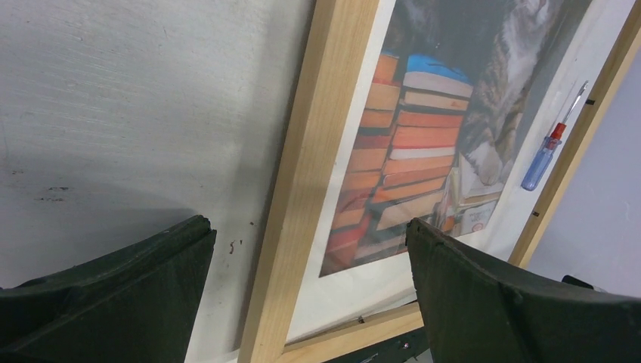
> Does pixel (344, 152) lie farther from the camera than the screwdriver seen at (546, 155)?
no
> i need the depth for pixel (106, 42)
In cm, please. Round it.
10 centimetres from the camera.
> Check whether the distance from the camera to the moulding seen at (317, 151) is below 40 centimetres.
yes
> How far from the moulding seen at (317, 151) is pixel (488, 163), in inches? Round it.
I get 10 inches.
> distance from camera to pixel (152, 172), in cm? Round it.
About 13 centimetres from the camera.
